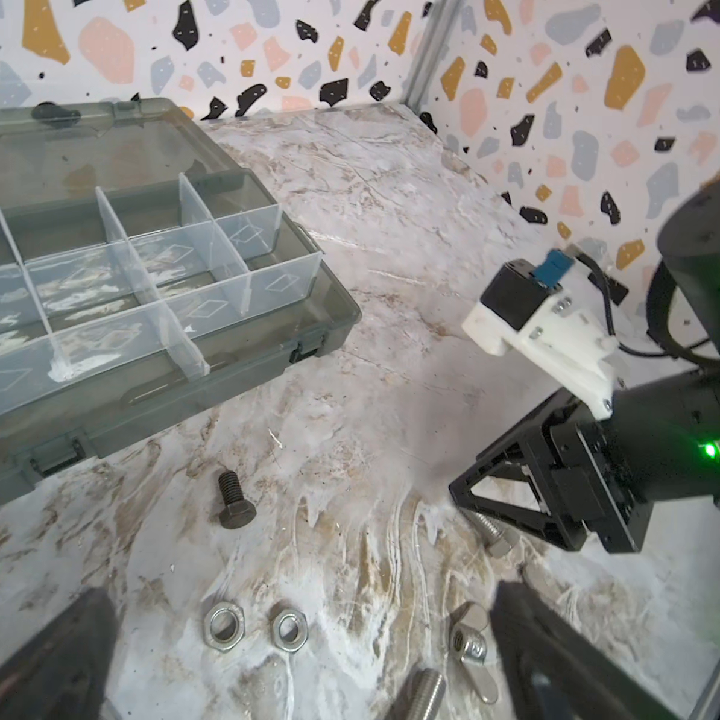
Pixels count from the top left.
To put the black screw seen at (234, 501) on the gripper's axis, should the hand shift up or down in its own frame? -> Down.
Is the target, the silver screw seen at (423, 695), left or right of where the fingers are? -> Right.
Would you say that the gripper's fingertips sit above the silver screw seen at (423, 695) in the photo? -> Yes.
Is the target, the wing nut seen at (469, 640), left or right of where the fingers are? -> Right.
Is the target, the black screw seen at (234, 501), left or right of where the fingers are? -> Left.
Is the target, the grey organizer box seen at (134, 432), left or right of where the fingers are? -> Left.
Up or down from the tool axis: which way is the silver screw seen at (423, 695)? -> Down.
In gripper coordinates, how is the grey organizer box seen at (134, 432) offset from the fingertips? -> Left 115 mm / down 68 mm / forward 167 mm.
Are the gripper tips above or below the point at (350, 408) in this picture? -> Below.
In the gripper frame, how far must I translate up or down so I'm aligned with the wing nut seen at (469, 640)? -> Down 174 mm.
